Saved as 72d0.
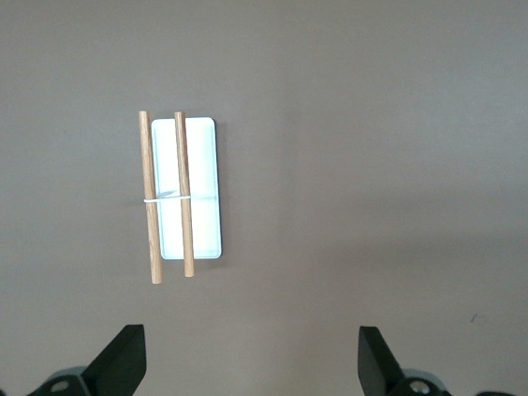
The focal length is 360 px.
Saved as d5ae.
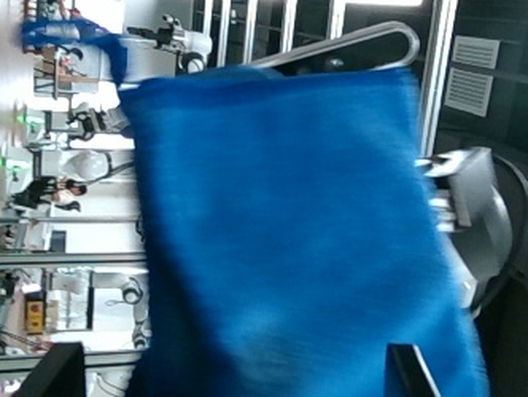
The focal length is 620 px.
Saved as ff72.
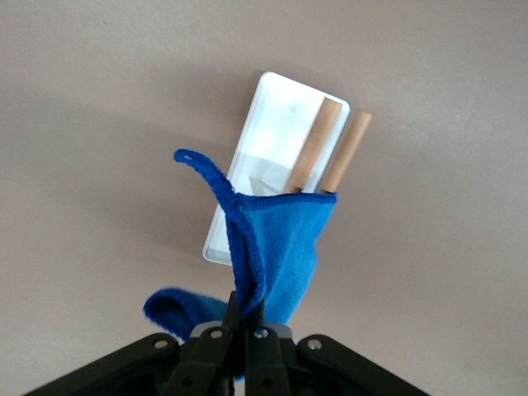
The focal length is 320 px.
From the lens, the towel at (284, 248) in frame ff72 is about 0.181 m away.
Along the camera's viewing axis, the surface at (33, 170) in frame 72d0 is 0.642 m out.
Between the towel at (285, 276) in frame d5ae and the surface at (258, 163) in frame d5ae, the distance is 0.038 m.
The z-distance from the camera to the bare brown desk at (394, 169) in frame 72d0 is 0.608 m.
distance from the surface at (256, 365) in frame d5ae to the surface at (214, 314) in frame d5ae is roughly 0.019 m
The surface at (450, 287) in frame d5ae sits 0.207 m from the camera.
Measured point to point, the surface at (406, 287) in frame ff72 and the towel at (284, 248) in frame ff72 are 0.397 m apart.
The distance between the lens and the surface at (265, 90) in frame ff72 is 0.342 m.
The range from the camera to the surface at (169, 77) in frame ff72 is 0.327 m.
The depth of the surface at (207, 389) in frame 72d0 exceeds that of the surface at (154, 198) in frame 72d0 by 0.123 m.
